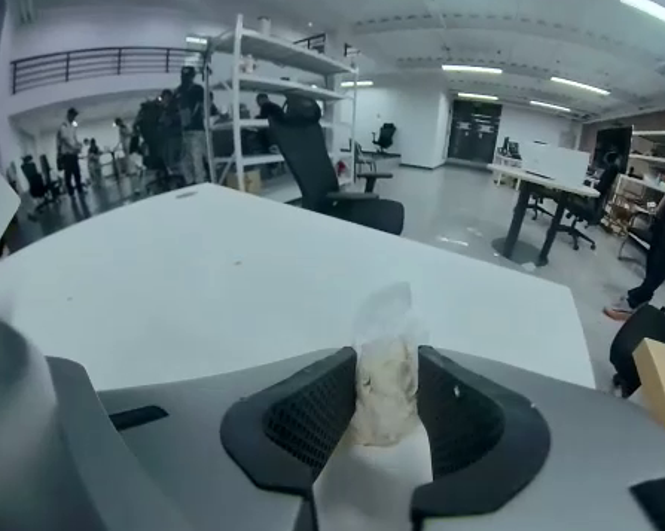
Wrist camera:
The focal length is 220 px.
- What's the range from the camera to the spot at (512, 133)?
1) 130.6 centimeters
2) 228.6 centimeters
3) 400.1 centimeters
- 3) 400.1 centimeters
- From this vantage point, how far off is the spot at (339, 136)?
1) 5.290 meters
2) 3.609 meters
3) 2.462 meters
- 2) 3.609 meters
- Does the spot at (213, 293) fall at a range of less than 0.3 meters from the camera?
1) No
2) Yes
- 2) Yes
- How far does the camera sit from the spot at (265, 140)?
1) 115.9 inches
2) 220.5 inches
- 1) 115.9 inches
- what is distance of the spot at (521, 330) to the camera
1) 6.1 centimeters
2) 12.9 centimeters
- 2) 12.9 centimeters
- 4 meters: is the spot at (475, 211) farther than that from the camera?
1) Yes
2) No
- 2) No
